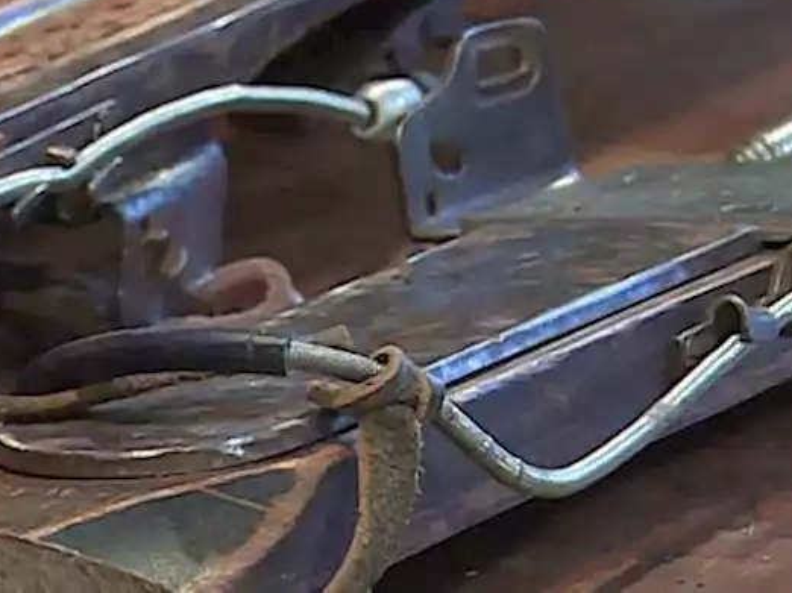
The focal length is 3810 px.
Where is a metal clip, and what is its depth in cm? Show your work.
Position in the image: (484, 128)
Endpoints: (421, 235), (542, 26)
Span in the image = sqrt((542 - 421)**2 + (235 - 26)**2) = 241 px
True span ~ 6.0 cm
Distance = focal length * true span / span in the image = 3810 * 6.0 / 241 = 94.9 cm
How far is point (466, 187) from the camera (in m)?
0.936
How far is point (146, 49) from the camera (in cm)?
90.8
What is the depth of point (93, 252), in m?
0.882
